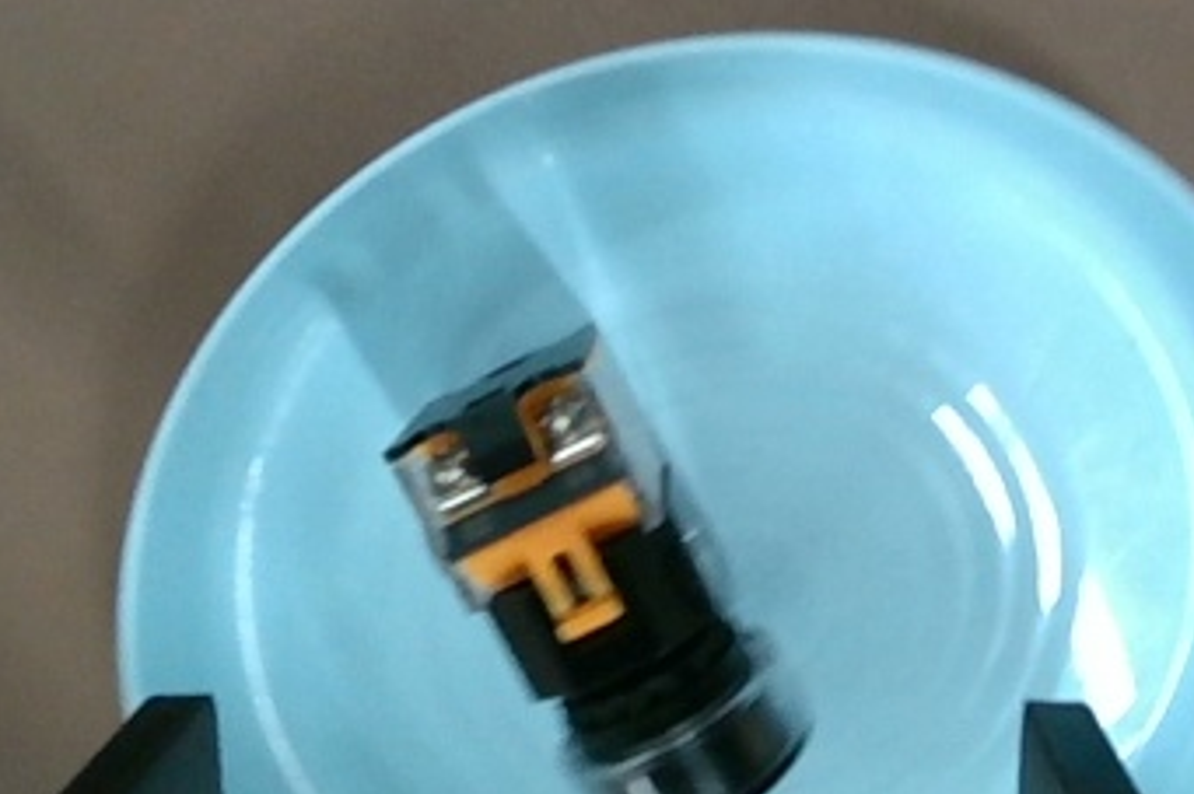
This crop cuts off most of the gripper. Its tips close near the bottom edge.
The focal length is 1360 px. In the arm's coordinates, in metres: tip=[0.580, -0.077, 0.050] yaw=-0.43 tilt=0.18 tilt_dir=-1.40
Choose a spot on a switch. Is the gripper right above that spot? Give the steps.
Switch: at (582, 589)
Spot straight below the gripper: (613, 695)
Offset right in the picture ≈ -0.004 m
Offset up in the picture ≈ 0.015 m
Picture right, in the arm's axes = (cos(yaw), sin(yaw)) = (cos(-0.43), sin(-0.43)) = (0.909, -0.417)
Picture up, in the arm's axes = (-sin(yaw), cos(yaw)) = (0.417, 0.909)
Move = offset right × picture right + offset up × picture up = -0.004 × (0.909, -0.417) + 0.015 × (0.417, 0.909) = (0.003, 0.015) m
New position = tip + move = (0.580, -0.077) + (0.003, 0.015) = (0.583, -0.062) m
Distance to move = √(0.003² + 0.015²) = 0.015 m
Lined up (within 0.02 m)? 0.015 < 0.02, so yes
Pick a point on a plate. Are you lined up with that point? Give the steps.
Plate: at (1150, 320)
Spot straight below the gripper: (613, 695)
Offset right in the picture ≈ 0.086 m
Offset up in the picture ≈ 0.041 m
Picture right, in the arm's axes = (cos(yaw), sin(yaw)) = (cos(-0.43), sin(-0.43)) = (0.909, -0.417)
Picture up, in the arm's axes = (-sin(yaw), cos(yaw)) = (0.417, 0.909)
Move = offset right × picture right + offset up × picture up = 0.086 × (0.909, -0.417) + 0.041 × (0.417, 0.909) = (0.095, 0.001) m
New position = tip + move = (0.580, -0.077) + (0.095, 0.001) = (0.675, -0.076) m
Distance to move = √(0.095² + 0.001²) = 0.095 m
Lined up (within 0.02 m)? 0.095 ≥ 0.02, so no
